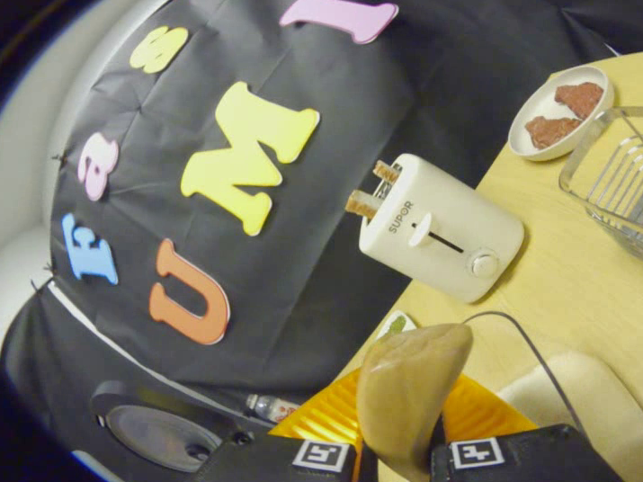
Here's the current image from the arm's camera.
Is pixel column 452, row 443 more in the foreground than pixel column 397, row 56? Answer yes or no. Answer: Yes.
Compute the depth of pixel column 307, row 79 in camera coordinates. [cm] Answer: 58.6 cm.
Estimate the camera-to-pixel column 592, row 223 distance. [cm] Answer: 18.3 cm.
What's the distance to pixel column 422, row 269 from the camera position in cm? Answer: 28.4 cm.
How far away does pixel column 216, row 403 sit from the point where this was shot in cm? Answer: 83.5 cm.
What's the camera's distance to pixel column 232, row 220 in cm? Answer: 72.6 cm.
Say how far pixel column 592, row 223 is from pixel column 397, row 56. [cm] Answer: 56.7 cm.
